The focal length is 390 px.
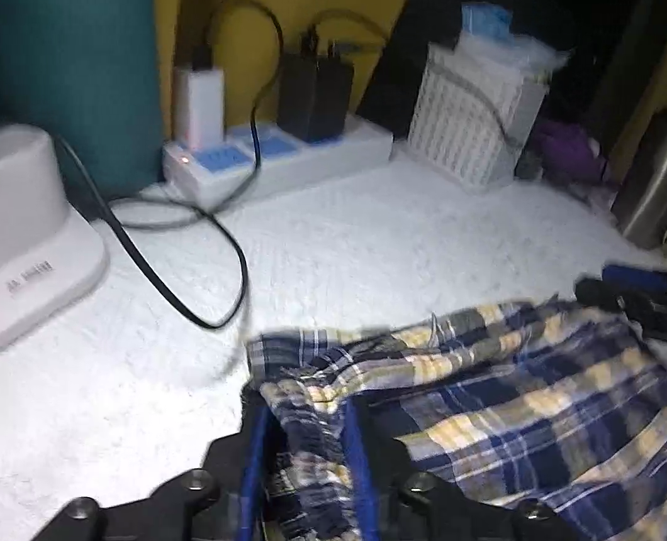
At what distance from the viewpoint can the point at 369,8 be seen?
0.851 ft

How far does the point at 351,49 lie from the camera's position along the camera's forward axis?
0.270m

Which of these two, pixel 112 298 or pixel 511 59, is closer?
pixel 112 298

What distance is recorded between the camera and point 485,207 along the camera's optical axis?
0.326 m

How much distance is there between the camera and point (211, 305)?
7.39 inches

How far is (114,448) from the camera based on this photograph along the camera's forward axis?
4.78 inches

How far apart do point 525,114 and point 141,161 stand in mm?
324

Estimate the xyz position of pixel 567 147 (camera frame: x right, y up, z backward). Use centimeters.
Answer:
(28.4, 15.5, -38.8)

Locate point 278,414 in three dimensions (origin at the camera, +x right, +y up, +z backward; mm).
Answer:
(-18, -46, -117)

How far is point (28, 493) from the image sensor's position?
0.094 m

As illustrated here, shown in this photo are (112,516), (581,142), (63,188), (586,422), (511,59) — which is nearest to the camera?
(112,516)

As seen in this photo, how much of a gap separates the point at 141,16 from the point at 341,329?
195 millimetres

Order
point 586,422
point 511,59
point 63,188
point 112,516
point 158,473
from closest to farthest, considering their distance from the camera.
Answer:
point 112,516, point 158,473, point 586,422, point 63,188, point 511,59

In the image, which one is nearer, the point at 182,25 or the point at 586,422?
the point at 586,422

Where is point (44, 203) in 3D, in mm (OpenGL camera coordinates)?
(-161, 42, -170)

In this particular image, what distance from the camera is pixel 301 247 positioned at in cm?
23.5

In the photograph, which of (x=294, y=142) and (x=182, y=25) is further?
(x=294, y=142)

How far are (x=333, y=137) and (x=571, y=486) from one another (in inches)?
11.23

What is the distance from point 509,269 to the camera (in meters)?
0.264

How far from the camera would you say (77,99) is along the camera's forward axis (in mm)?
161

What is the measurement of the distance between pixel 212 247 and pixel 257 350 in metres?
0.100

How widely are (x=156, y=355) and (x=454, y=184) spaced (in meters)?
0.294

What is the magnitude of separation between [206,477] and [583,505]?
15.2cm
